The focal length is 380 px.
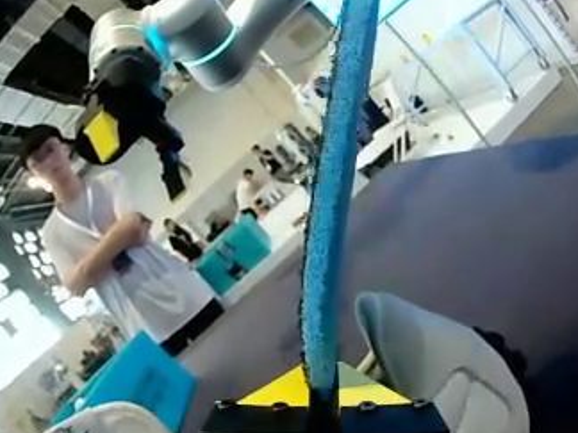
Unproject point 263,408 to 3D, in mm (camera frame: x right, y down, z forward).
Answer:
(-7, 48, 86)

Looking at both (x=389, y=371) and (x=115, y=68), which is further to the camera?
(x=115, y=68)

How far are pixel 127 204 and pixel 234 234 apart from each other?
482mm

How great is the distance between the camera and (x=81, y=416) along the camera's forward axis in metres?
0.136

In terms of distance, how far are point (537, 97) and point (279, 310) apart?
9.860 feet

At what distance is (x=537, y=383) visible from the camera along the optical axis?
0.159 m

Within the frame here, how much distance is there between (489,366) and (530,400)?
86 millimetres

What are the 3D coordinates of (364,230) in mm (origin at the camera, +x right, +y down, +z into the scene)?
(132, 25, 652)

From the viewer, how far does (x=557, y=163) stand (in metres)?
0.320

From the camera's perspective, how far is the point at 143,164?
6.251 meters

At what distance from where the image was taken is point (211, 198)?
6070mm

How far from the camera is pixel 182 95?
6079 mm

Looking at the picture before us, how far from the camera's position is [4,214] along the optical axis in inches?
239.20

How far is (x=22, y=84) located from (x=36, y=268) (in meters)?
3.681

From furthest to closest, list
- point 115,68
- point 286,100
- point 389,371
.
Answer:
point 286,100
point 115,68
point 389,371

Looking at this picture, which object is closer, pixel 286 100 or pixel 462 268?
pixel 462 268

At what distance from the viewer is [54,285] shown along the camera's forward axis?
21.116ft
